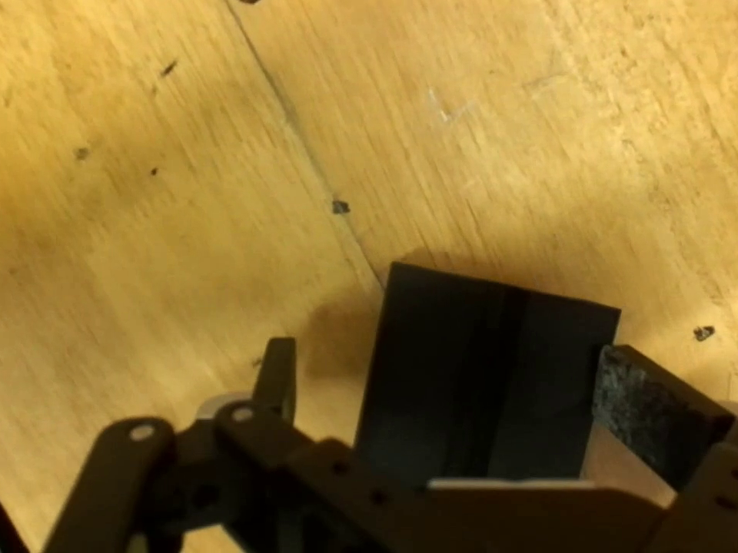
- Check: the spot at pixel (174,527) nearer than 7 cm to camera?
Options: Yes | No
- No
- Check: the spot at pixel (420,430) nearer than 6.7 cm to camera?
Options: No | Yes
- No
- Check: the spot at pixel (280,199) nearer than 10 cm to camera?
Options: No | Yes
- No
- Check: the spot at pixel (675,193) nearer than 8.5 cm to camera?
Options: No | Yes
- No
